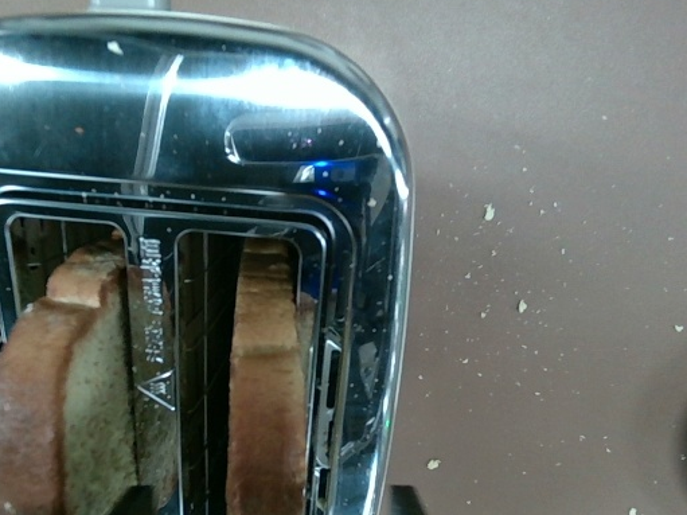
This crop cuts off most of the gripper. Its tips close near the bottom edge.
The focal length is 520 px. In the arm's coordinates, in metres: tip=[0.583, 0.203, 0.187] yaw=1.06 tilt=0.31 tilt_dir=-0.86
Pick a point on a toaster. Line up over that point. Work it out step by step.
Toaster: pixel (179, 135)
Where the gripper would land: (271, 505)
Gap right in the picture ≈ -0.022 m
Gap up in the picture ≈ 0.110 m
Picture right, in the arm's axes = (cos(yaw), sin(yaw)) = (cos(1.06), sin(1.06)) = (0.489, 0.872)
Picture up, in the arm's axes = (-sin(yaw), cos(yaw)) = (-0.872, 0.489)
Move = gap right × picture right + gap up × picture up = -0.022 × (0.489, 0.872) + 0.110 × (-0.872, 0.489) = (-0.107, 0.035) m
Goal = tip + move = (0.583, 0.203) + (-0.107, 0.035) = (0.476, 0.238) m
Length of the move = √((-0.107)² + 0.035²) = 0.113 m
Lined up to begin with (within 0.02 m)? 0.113 ≥ 0.02, so no
